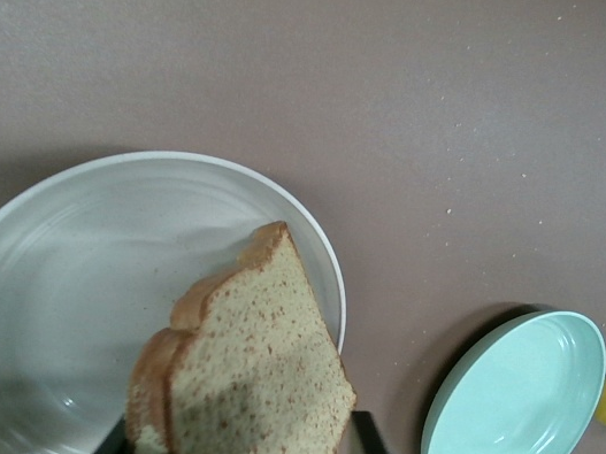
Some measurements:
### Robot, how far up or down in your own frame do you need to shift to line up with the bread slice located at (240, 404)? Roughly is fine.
Up 2 cm.

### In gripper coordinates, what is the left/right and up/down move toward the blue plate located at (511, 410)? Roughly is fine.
Right 22 cm / down 9 cm.

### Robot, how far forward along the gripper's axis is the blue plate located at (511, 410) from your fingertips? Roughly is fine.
23 cm.

